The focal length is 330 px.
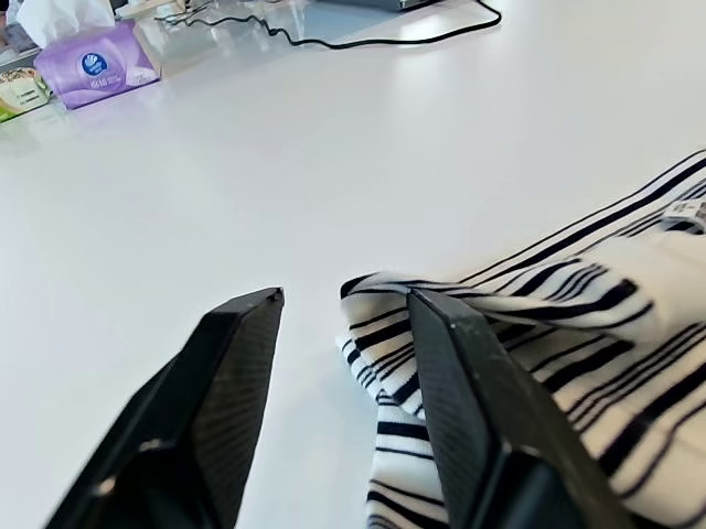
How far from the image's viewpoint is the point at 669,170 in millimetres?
170

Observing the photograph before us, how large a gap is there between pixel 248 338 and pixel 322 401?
56 mm

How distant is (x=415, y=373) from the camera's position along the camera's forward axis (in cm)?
11.4

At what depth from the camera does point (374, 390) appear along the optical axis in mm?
118

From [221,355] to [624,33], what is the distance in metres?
0.436

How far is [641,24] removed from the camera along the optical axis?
1.021 feet

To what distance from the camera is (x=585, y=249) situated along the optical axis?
5.52 inches

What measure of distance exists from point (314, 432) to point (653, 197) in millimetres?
185

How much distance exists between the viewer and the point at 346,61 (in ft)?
1.244

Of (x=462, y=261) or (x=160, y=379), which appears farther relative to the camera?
(x=462, y=261)

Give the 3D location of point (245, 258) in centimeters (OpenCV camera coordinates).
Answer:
(-6.1, -1.4, 18.5)

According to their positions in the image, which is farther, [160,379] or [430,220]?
[430,220]

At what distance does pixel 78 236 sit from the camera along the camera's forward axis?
23.0 cm

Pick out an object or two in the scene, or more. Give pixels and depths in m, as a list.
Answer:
- purple tissue box (93, 73): 0.411 m

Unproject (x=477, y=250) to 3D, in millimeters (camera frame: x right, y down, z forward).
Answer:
(57, -15, 155)

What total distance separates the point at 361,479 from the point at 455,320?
64mm

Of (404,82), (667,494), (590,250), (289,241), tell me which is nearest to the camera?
(667,494)

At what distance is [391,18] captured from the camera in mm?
466
